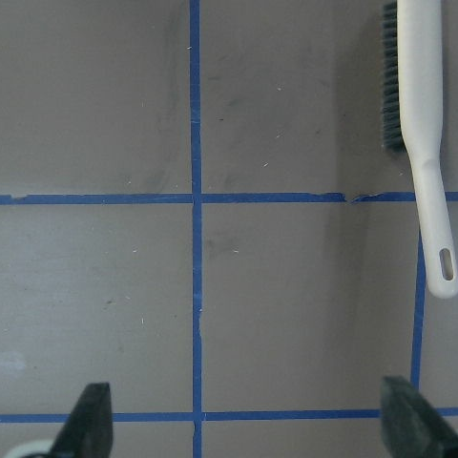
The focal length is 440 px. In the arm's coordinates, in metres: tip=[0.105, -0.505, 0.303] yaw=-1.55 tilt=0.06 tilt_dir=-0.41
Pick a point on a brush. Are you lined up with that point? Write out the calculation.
Brush: at (412, 102)
Spot straight below the gripper: (217, 270)
Offset right in the picture ≈ 0.172 m
Offset up in the picture ≈ 0.153 m
Picture right, in the arm's axes = (cos(yaw), sin(yaw)) = (cos(-1.55), sin(-1.55)) = (0.021, -1.000)
Picture up, in the arm's axes = (-sin(yaw), cos(yaw)) = (1.000, 0.021)
Move = offset right * picture right + offset up * picture up = 0.172 * (0.021, -1.000) + 0.153 * (1.000, 0.021) = (0.157, -0.169) m
Target = tip + move = (0.105, -0.505) + (0.157, -0.169) = (0.262, -0.674) m
Length of the move = sqrt(0.157^2 + (-0.169)^2) = 0.231 m
Lined up (within 0.02 m)? 0.231 >= 0.02, so no
